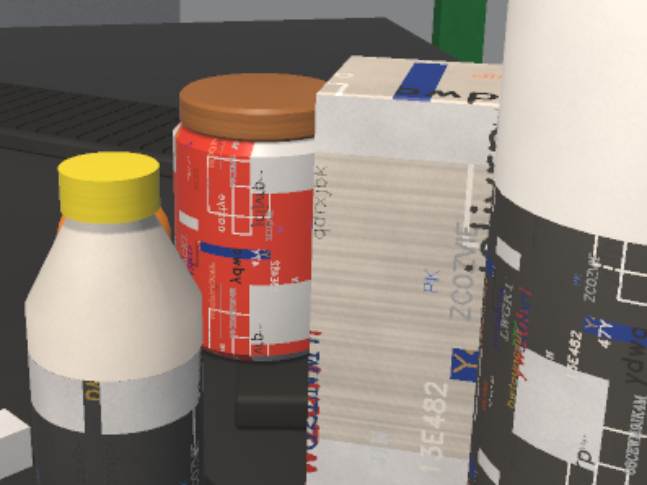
farther one between the jar seen at (248,209) and the bottle seen at (118,389) = jar
farther one between the spot at (10,422) and the spot at (561,248) = spot at (10,422)
farther one between the spot at (522,243) and the spot at (49,279) = spot at (49,279)
farther one between the spot at (22,383) and the spot at (95,225) = spot at (22,383)
the spot at (447,376) depth value (millimeters) = 370
3D dist the jar seen at (248,209) to the bottle seen at (118,389) (millimeters) = 178
the spot at (95,225) / the spot at (447,376) distance (millimeters) = 128
est. distance the spot at (561,248) to the spot at (22,383) (millimeters) = 312
